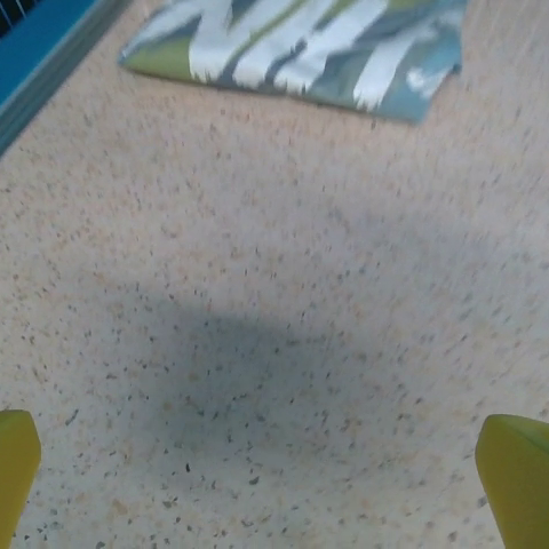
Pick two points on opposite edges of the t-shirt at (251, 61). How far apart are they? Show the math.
Real size ≈ 21.8 cm
Edge pixels: (118, 61), (461, 61)
Size in the image = 461 − 118 = 343 px
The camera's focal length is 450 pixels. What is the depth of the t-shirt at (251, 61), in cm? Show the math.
Distance = focal length × real size / size in the image = 450 × 21.8 / 343 = 28.6 cm
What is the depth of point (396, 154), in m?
0.271
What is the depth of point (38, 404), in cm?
20.4
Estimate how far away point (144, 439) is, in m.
0.194
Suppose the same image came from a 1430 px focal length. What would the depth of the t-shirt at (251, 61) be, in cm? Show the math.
Distance = focal length × real size / size in the image = 1430 × 21.8 / 343 = 90.9 cm
